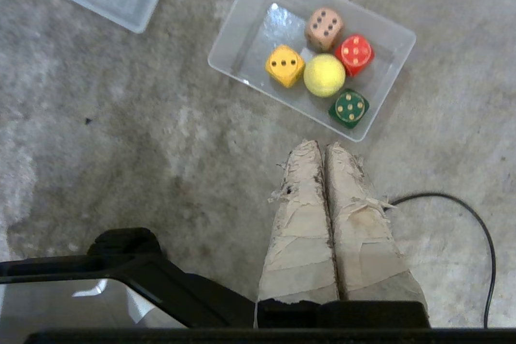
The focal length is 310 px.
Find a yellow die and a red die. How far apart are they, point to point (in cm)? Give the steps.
Yellow die: at (284, 66), depth ≈ 47.7 cm
Red die: at (355, 54), depth ≈ 46.9 cm
Difference in the image plane ≈ 10.8 cm
Depth difference = 47.7 − 46.9 = 0.8 cm
Distance = √(difference in the image plane² + depth difference²) = √(10.8² + 0.8²) = 10.8 cm
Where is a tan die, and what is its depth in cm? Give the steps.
Location: (324, 28)
Edge pixels: (309, 18), (338, 37)
Size in the image = √((338 − 309)² + (37 − 18)²) = 35 px
Real size ≈ 5.3 cm
Depth = focal length × real size ÷ size in the image = 310 × 5.3 ÷ 35 = 46.9 cm
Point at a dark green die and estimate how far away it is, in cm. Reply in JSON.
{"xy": [349, 108], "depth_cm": 47.4}
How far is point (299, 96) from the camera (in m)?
0.529
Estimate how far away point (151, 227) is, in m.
0.569
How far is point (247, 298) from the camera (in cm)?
52.8
